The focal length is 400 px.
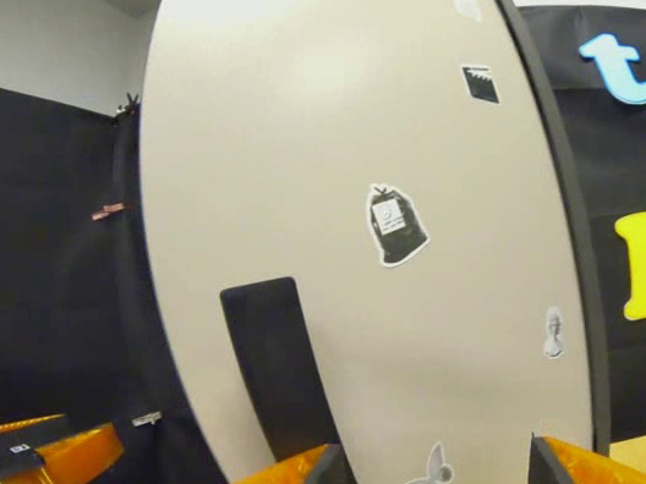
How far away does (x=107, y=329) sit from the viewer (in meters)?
0.923

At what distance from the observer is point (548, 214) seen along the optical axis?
315 millimetres

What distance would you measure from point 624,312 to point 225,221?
105.4 cm

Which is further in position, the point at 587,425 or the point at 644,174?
the point at 644,174

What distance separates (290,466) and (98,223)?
1.080 meters

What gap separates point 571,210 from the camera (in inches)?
12.87

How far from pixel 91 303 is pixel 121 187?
36.3 cm

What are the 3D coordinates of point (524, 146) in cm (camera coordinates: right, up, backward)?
(17.6, 10.3, -31.0)

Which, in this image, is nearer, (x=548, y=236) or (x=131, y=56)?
(x=548, y=236)

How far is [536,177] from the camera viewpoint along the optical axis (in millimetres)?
313

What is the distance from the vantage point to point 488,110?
28.7 cm

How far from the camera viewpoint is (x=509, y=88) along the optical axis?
1.037 ft

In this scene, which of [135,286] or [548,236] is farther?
[135,286]

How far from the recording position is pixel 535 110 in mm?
339

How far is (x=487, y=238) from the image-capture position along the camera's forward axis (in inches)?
10.07

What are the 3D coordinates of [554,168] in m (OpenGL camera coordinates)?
(0.228, 0.091, -0.339)

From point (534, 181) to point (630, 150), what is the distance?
2.578ft

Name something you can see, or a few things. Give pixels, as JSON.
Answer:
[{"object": "pale door", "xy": [324, 128]}]
